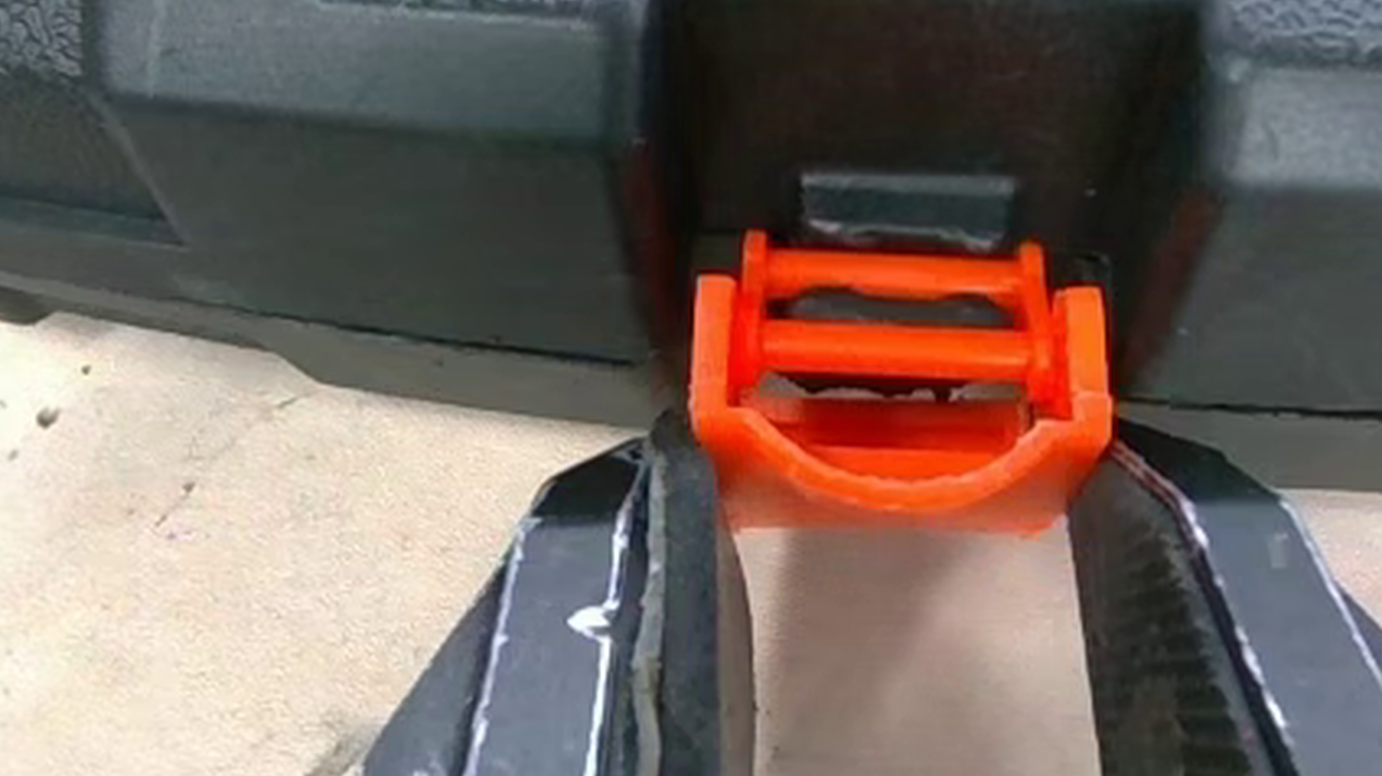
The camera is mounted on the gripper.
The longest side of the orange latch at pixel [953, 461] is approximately 3 cm.
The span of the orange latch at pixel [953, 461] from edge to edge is 2 cm.
